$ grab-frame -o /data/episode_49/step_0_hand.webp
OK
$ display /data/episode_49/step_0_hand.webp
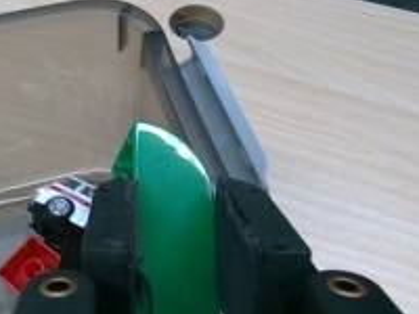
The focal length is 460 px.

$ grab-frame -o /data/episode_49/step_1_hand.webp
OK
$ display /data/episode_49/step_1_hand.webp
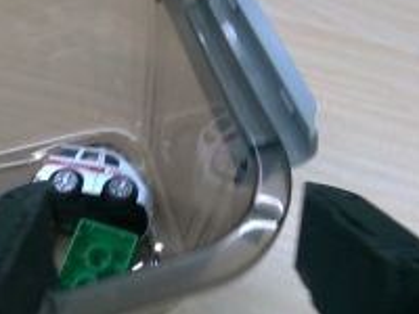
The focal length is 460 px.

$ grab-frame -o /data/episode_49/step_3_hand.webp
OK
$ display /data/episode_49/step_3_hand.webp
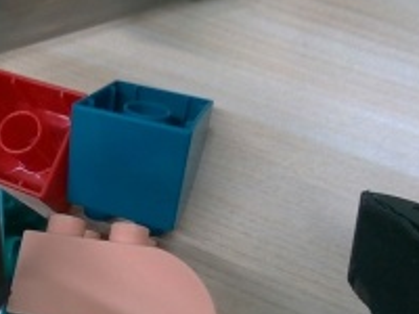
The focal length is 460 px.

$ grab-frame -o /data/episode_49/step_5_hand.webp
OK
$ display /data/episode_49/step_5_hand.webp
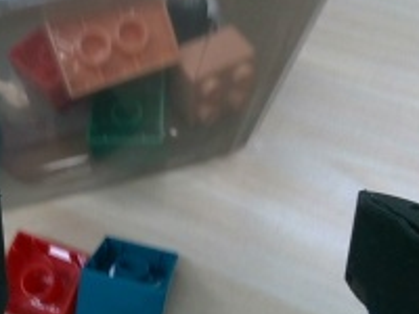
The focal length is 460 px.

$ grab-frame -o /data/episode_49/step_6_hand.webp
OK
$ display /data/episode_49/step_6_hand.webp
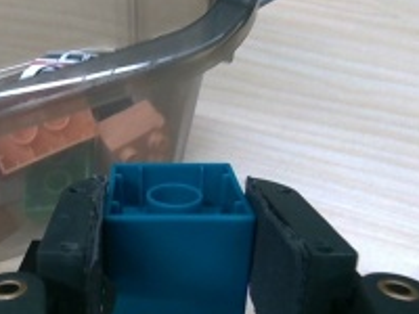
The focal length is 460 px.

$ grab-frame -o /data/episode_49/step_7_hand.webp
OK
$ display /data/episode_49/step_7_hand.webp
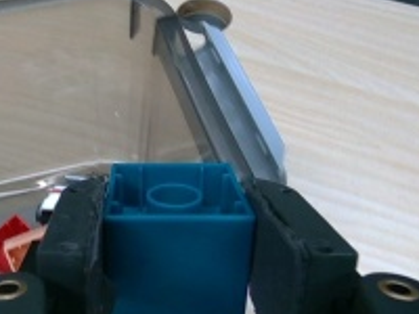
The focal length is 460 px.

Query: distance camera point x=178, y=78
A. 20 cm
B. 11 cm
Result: A
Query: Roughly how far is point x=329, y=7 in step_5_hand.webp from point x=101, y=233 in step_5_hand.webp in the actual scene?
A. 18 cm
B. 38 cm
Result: A
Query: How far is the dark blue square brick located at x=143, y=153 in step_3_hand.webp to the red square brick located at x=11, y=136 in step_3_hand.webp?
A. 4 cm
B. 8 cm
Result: A
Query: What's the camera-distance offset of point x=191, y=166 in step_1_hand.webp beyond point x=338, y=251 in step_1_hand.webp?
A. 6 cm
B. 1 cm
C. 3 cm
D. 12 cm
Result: D
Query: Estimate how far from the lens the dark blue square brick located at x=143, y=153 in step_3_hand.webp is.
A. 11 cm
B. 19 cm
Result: A
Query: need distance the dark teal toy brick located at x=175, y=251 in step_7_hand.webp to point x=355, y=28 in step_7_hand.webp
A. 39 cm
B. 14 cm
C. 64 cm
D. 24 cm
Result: A
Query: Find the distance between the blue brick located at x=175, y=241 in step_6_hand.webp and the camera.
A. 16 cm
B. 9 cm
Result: B
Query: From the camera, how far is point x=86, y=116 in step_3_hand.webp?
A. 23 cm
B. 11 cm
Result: B
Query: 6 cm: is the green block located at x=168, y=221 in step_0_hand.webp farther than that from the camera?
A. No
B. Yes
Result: B
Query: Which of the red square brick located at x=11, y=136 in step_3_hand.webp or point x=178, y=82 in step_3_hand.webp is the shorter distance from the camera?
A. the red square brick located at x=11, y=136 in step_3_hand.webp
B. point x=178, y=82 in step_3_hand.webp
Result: A
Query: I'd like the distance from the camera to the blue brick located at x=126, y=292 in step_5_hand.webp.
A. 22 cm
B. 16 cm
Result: B
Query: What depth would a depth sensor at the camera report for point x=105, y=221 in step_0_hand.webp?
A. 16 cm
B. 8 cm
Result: B
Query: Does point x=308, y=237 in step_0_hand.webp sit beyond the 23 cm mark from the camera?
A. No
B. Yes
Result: B
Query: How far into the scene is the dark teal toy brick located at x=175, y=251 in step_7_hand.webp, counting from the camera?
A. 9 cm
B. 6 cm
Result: A
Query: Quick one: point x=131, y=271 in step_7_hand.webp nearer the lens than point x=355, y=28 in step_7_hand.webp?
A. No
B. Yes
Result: B
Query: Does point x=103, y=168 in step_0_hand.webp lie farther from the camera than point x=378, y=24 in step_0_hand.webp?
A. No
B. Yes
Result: A
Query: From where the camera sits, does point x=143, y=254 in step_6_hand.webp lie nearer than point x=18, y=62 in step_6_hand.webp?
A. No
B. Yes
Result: B
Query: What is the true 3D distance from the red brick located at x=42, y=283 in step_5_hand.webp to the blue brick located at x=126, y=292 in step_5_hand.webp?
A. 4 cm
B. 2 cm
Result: A
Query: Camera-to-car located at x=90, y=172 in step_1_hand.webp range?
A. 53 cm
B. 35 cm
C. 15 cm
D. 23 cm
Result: D
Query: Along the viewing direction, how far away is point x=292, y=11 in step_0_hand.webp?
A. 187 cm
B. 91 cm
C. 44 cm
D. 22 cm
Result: C
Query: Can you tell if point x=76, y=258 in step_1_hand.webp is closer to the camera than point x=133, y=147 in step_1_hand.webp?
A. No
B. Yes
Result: B
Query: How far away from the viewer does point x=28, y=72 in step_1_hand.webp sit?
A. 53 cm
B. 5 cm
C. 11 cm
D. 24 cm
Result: D
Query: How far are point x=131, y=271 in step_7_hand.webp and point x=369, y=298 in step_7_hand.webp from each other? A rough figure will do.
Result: 4 cm
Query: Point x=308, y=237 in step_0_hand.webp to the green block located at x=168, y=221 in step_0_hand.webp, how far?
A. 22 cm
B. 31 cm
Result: A
